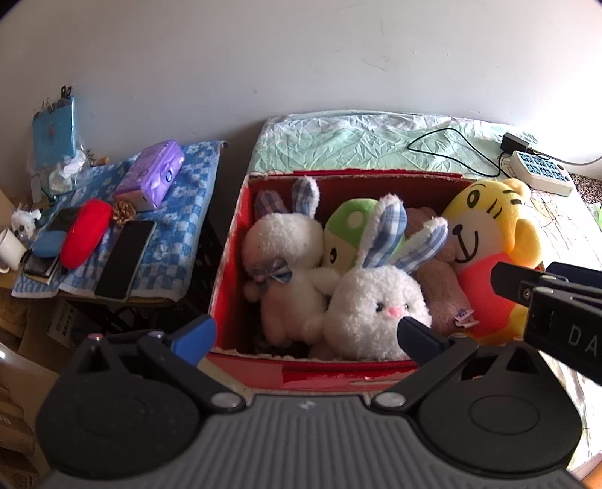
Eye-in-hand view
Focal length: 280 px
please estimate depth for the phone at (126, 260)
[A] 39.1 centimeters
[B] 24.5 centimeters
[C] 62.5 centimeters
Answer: A
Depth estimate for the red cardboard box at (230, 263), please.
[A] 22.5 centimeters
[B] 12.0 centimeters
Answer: A
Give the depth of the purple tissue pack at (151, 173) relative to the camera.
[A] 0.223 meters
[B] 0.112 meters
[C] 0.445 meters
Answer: C
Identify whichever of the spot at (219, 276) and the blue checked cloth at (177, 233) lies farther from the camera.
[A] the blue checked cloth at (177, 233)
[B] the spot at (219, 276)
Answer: A
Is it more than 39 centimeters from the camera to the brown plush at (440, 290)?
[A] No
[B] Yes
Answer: A
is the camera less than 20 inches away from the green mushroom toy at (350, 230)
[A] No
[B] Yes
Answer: B
